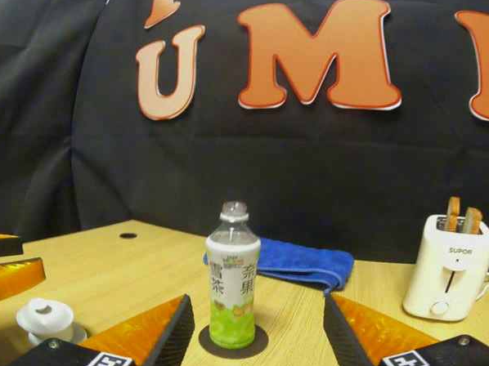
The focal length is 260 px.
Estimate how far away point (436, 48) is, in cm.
42.4
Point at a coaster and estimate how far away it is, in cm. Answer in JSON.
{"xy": [234, 353], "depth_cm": 26.7}
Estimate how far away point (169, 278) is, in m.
0.462
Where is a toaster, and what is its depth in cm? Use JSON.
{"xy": [450, 276], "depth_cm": 28.4}
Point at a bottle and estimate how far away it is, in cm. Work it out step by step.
Pixel: (231, 278)
Endpoints: (209, 275), (256, 275)
Size in pixels = 256 − 209 = 47 px
Physical size ≈ 4.9 cm
Distance from the camera = focal length × physical size ÷ size in pixels = 260 × 4.9 ÷ 47 = 27.1 cm
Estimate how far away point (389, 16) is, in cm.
45.0
